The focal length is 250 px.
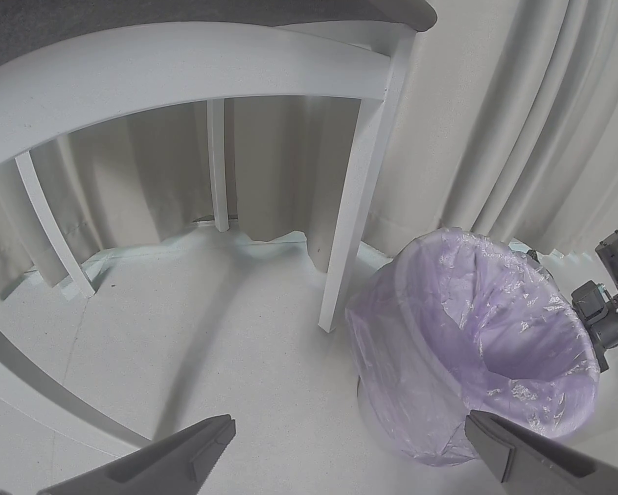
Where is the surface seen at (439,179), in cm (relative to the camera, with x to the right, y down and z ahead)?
(24.7, -13.9, 45.0)

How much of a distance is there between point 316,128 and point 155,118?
0.290m

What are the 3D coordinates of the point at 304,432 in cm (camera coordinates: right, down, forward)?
(-1.3, 24.8, 28.5)

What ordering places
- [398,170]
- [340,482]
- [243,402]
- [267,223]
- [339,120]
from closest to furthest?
1. [340,482]
2. [243,402]
3. [339,120]
4. [398,170]
5. [267,223]

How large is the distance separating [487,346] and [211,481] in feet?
1.356

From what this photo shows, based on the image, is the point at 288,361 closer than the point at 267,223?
Yes

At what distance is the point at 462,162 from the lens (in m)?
0.493

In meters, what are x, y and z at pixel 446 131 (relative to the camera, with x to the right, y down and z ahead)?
(0.239, -0.218, 0.402)

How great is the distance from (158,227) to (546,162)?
2.775ft

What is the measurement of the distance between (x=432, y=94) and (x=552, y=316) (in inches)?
15.70

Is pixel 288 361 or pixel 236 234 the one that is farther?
pixel 236 234

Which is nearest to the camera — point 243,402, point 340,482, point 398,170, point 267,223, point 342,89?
point 342,89

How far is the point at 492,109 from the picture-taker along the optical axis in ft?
1.303

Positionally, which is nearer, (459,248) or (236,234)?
(459,248)

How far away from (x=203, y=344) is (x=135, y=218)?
1.030ft

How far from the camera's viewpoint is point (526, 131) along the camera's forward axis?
36.9cm

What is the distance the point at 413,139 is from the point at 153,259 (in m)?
0.595

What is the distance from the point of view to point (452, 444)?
0.122 meters

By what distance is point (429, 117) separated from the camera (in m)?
0.406

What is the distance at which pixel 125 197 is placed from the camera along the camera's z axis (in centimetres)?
45.9

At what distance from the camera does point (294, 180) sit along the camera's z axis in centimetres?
51.7

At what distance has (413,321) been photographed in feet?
0.526

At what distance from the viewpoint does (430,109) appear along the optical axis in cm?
39.9
